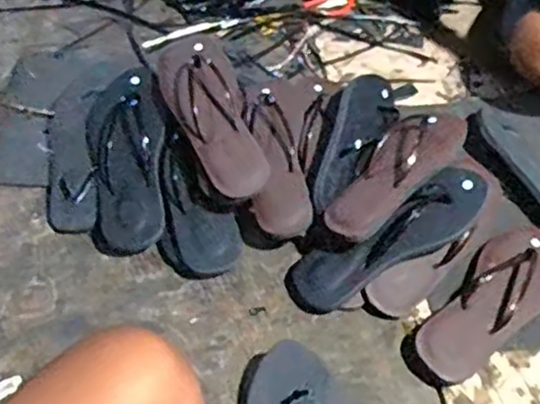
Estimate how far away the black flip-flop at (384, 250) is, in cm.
77.9
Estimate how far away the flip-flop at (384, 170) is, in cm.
81.9
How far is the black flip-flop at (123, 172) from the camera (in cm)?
84.8
